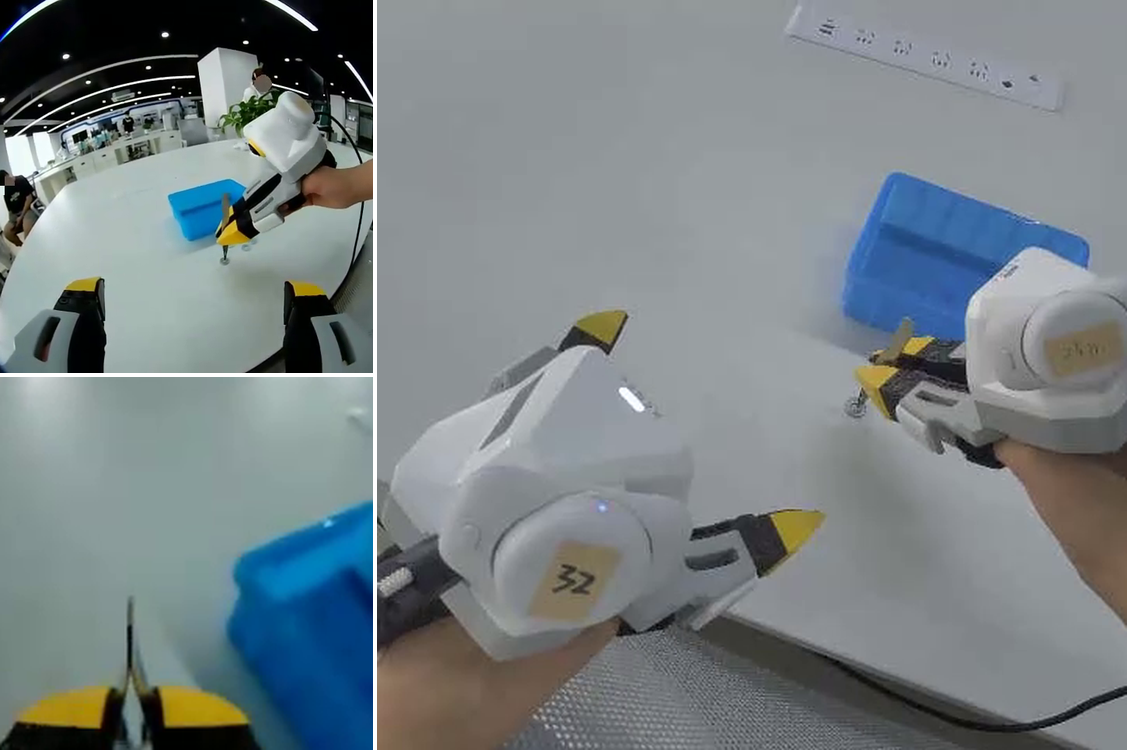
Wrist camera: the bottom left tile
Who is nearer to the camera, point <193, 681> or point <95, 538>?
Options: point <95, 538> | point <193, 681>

point <193, 681>

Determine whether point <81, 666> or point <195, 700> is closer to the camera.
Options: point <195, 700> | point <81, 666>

point <195, 700>

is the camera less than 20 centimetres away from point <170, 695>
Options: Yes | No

Yes

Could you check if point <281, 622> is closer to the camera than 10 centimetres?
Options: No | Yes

No

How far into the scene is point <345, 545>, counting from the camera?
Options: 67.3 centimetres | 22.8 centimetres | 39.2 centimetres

22.8 centimetres

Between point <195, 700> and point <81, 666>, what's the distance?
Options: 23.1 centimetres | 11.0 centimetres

11.0 centimetres

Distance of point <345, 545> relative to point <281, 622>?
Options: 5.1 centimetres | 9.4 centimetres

9.4 centimetres

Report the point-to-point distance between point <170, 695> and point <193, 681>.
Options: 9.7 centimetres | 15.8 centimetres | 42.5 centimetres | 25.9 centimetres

9.7 centimetres

